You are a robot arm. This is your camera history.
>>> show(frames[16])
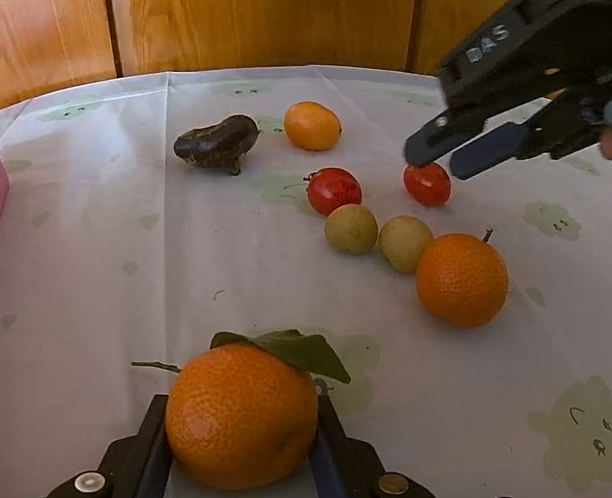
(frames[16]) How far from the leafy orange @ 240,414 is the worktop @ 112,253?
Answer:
4.7in
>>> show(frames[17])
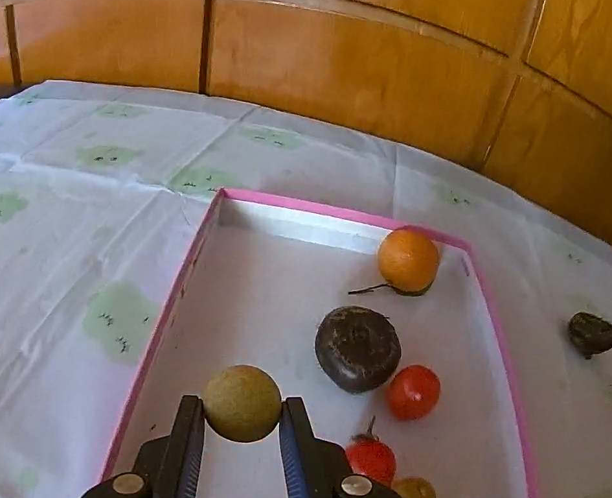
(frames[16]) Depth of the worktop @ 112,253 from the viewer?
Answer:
6.6in
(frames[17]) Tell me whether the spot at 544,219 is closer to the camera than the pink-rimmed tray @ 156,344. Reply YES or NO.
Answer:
NO
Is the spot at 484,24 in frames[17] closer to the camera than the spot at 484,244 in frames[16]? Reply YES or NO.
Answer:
NO
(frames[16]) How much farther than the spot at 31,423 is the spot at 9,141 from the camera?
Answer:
6.7in
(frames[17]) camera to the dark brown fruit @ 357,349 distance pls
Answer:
7.4in
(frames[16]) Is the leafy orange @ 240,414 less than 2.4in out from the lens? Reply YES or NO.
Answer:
NO
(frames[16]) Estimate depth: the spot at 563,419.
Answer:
4.9in
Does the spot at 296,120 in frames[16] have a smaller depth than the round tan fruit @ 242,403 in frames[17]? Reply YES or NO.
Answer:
NO
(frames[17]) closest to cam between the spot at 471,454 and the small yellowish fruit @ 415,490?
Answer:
the small yellowish fruit @ 415,490
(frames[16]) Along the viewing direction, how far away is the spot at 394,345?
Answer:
5.8in
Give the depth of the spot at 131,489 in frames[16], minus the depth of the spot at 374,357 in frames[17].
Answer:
-4.9in
